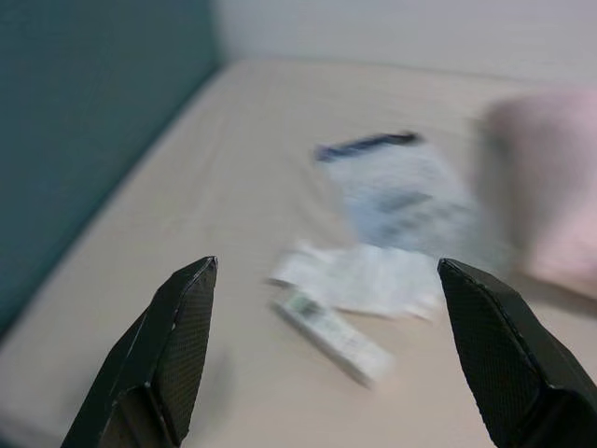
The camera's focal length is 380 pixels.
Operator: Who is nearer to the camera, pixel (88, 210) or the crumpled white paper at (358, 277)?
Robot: Between pixel (88, 210) and the crumpled white paper at (358, 277), the one more in the foreground is the crumpled white paper at (358, 277).
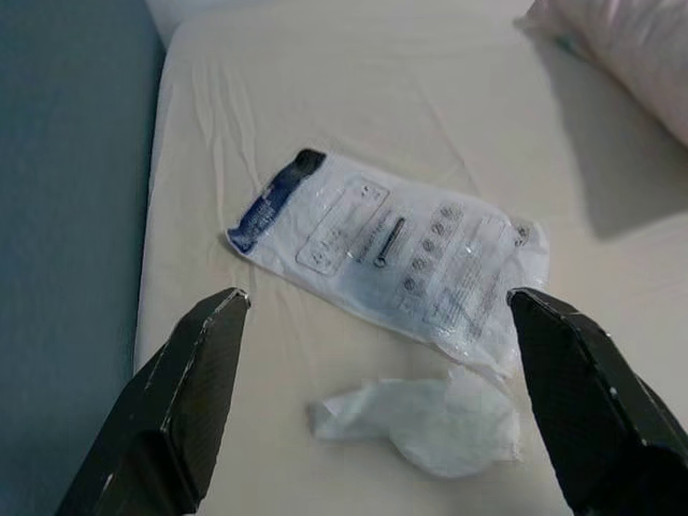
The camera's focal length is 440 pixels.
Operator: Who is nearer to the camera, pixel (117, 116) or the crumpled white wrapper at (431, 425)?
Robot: Between pixel (117, 116) and the crumpled white wrapper at (431, 425), the one more in the foreground is the crumpled white wrapper at (431, 425).
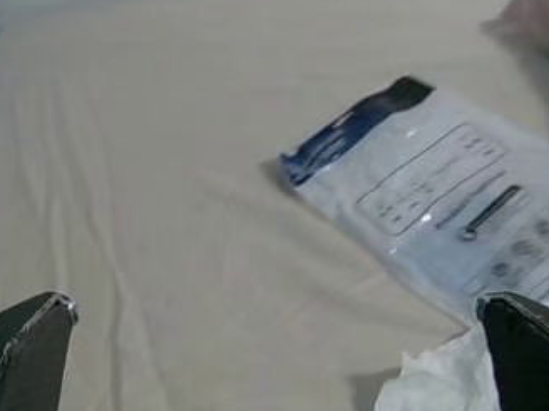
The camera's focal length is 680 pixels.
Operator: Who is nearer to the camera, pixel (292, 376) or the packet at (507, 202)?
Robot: Between pixel (292, 376) and the packet at (507, 202), the one more in the foreground is pixel (292, 376).
